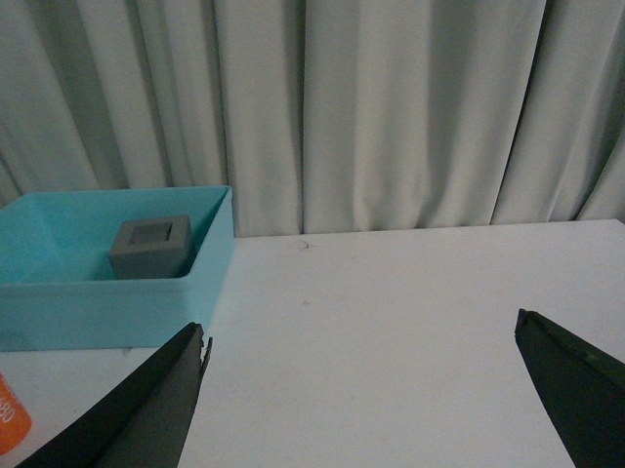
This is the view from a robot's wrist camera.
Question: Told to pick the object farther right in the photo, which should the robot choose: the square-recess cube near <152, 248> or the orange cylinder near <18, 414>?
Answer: the square-recess cube

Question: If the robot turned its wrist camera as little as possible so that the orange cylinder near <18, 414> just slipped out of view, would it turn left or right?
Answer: right

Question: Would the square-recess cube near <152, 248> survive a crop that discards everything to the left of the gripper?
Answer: no

